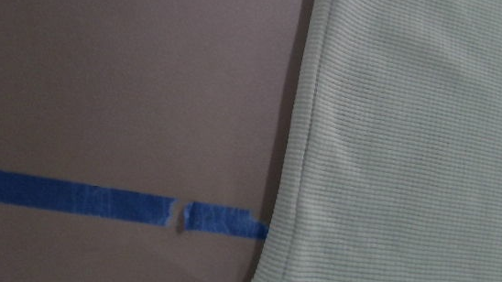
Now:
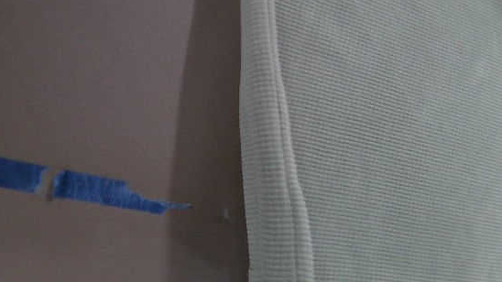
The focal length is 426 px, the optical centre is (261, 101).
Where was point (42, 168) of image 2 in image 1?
[171, 200]
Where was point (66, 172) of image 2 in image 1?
[194, 203]
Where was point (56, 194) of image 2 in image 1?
[186, 226]
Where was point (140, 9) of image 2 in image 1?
[254, 32]
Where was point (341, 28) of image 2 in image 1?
[450, 39]
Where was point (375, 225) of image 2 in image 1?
[496, 245]
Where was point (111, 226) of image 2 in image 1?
[238, 257]
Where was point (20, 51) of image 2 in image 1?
[145, 82]
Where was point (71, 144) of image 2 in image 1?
[197, 174]
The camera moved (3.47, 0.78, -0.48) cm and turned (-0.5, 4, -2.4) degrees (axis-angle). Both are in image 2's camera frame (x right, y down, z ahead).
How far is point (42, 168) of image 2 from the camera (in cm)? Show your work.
Same point in image 1: (171, 200)
Lens distortion: small
With the camera's turn undone = (171, 200) rotated by (0.5, -4, 2.4) degrees = (136, 193)
Parallax in x = 136 − 42 = 94 px
Pixels from centre = 136 − 261 = -125 px
Depth = (focal length × move right − pixels from centre × move ahead) / parallax = (426 × 3.47 − (-125) × (-0.48)) / 94 = (1478.22 − 60) / 94 = 1418.22 / 94 = 15.1 cm
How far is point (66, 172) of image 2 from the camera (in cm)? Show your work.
Same point in image 1: (194, 203)
Lens distortion: small
With the camera's turn undone = (194, 203) rotated by (0.5, -4, 2.4) degrees = (159, 197)
Parallax in x = 159 − 66 = 93 px
Pixels from centre = 159 − 261 = -102 px
Depth = (focal length × move right − pixels from centre × move ahead) / parallax = (426 × 3.47 − (-102) × (-0.48)) / 93 = (1478.22 − 48.96) / 93 = 1429.26 / 93 = 15.4 cm
